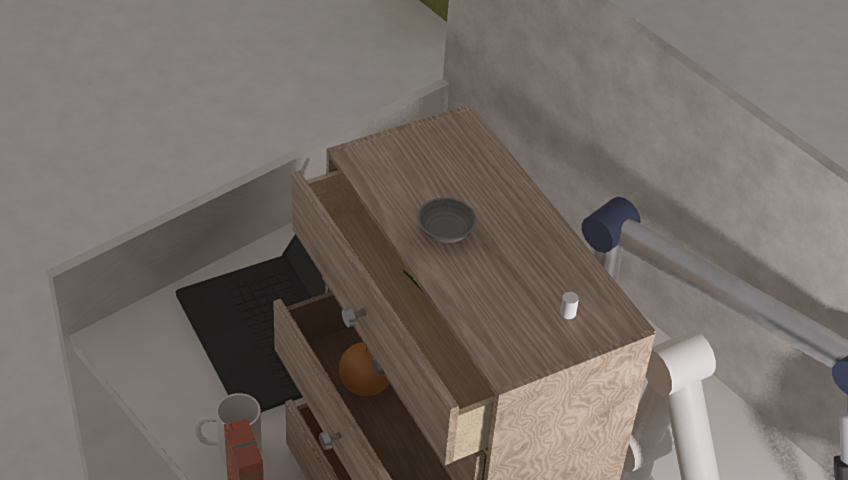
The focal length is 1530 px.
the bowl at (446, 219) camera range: 206 centimetres
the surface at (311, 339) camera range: 239 centimetres
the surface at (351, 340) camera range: 240 centimetres
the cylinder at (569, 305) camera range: 194 centimetres
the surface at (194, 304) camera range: 277 centimetres
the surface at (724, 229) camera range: 253 centimetres
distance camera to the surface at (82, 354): 270 centimetres
